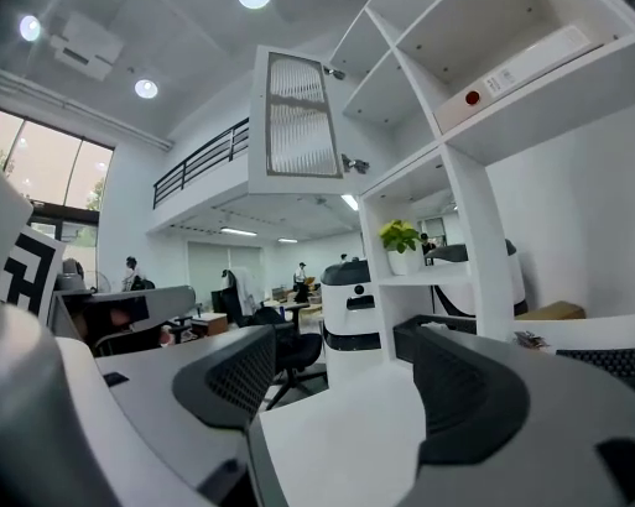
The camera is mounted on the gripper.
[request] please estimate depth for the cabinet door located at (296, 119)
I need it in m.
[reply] Around 0.48 meters.
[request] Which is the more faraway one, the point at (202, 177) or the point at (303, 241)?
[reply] the point at (303, 241)
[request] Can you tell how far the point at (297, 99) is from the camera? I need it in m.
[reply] It's about 0.49 meters away.
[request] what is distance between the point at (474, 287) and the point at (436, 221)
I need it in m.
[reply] They're about 6.35 meters apart.
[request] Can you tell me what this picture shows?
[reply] It shows a bright, high-ceilinged office seen past dark gripper parts, with white open shelving, an open cabinet door with a ribbed panel, a potted plant, a white-and-black robot-like machine, and desks and people in the background.
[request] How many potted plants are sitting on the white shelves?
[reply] There is one potted plant on the shelves.
